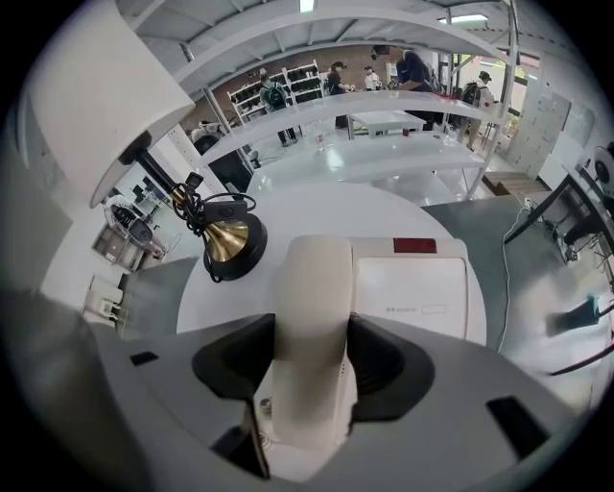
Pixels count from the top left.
Could you tell me how far apart the cream telephone handset near (313, 316) and the surface at (246, 118) really are?
Answer: 632.9 cm
Depth-wise, how much farther is the surface at (238, 233) than the cream telephone handset near (313, 316)?
Answer: 12.2 cm
Is the surface at (310, 331) nearer to the point the photo was taken from than the surface at (246, 265)? Return a boolean.
Answer: true
Camera distance of the surface at (246, 118)?
Answer: 391.9 cm
Not the pixel distance, the real one: how far is the surface at (246, 265) from the surface at (295, 307)?
Answer: 14.1 cm
